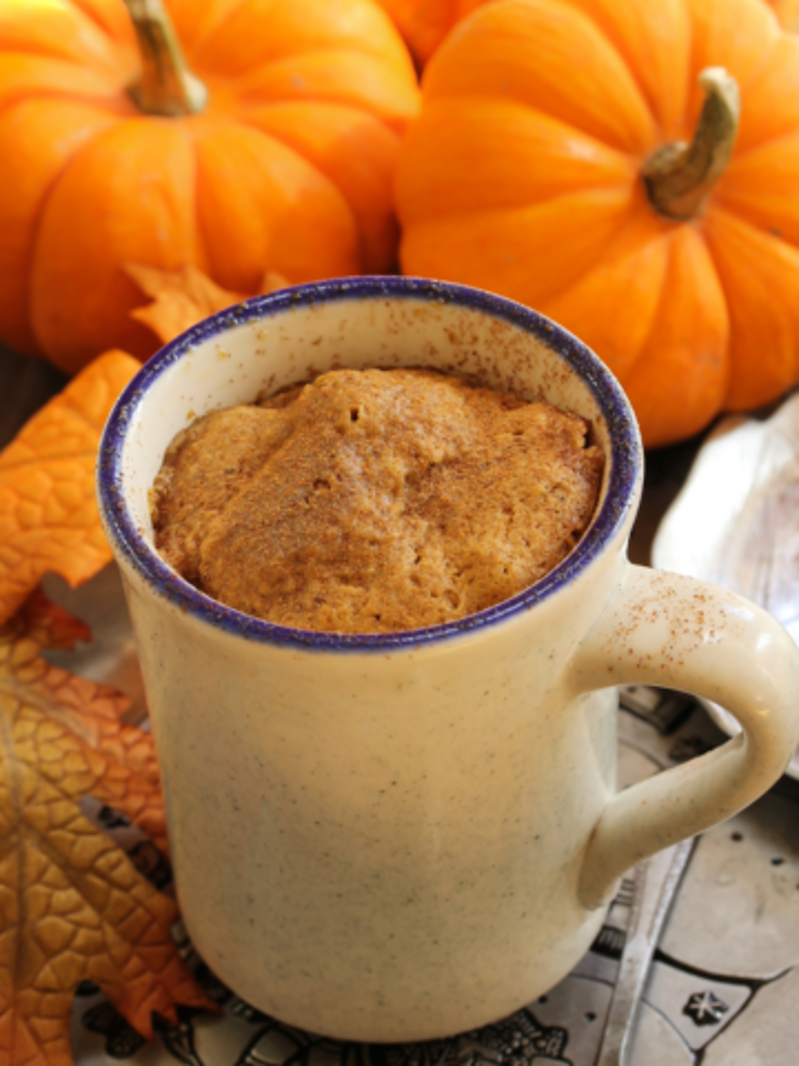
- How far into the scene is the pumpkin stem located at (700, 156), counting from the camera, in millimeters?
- Roughly 348 mm from the viewpoint.
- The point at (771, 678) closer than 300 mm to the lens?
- Yes
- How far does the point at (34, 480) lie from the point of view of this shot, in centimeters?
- Somewhere near 33.9 cm.
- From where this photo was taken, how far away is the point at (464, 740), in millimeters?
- The camera is 247 mm from the point at (464, 740).
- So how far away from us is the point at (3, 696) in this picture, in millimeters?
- 323 mm or so.
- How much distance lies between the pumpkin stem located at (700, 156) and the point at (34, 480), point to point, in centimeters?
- I'd say 15.2 cm.
